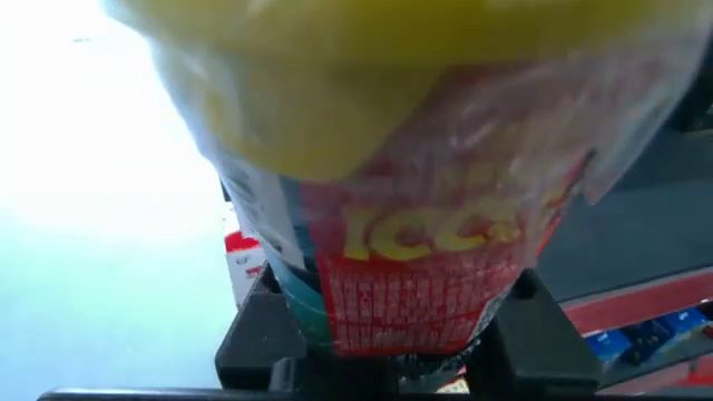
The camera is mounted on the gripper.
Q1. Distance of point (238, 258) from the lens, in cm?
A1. ~22.8 cm

